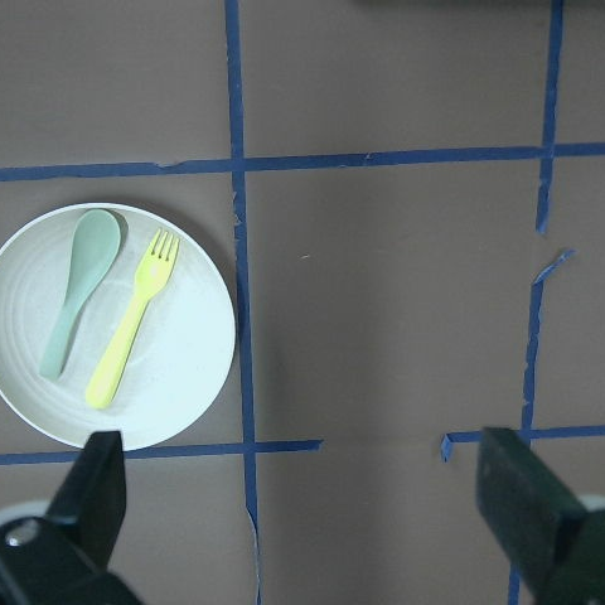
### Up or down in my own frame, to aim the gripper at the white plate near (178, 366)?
down

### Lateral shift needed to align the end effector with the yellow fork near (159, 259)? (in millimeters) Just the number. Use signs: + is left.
95

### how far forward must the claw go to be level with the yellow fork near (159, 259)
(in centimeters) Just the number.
30.5

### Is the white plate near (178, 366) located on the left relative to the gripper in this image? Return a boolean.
True

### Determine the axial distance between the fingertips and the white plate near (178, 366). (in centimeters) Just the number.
31.5

